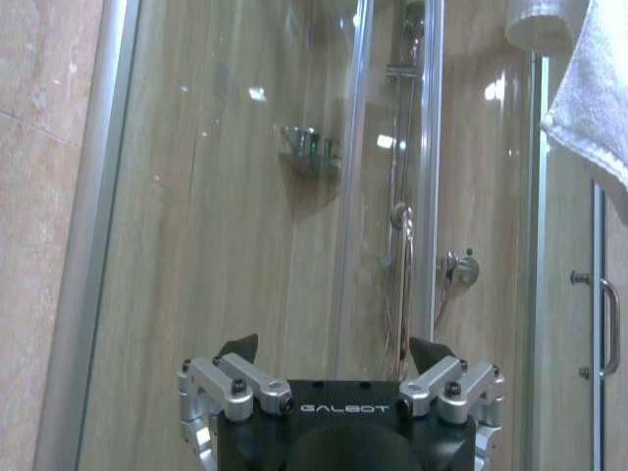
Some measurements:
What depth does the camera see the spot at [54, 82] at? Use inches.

15.9

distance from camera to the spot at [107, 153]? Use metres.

0.439

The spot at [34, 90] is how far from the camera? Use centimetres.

38.7

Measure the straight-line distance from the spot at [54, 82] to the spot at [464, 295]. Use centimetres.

105.8

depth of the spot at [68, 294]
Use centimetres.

41.7

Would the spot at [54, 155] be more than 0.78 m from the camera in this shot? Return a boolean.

false

